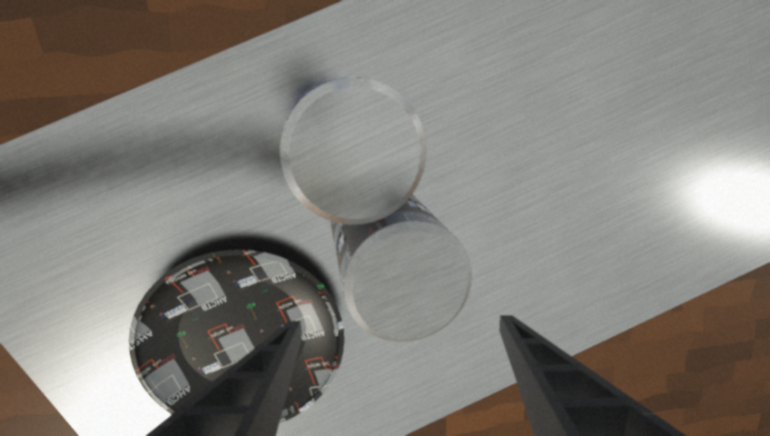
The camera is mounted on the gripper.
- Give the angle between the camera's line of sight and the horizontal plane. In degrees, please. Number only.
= 71
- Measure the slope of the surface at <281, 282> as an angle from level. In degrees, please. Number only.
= 24
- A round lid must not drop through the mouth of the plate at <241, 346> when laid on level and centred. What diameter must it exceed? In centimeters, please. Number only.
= 14.4
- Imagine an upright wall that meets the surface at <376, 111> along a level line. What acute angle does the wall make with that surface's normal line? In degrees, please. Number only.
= 0
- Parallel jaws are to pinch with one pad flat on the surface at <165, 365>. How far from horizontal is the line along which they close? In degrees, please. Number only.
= 63
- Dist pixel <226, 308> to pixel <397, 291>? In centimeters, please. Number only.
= 17.1
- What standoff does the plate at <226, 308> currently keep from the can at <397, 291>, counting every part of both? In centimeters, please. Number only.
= 2.6
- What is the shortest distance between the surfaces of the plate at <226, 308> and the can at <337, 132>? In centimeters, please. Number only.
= 6.3
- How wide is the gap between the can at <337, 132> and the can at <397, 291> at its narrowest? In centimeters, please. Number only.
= 0.5
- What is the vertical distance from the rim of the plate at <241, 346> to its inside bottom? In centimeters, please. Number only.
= 1.6
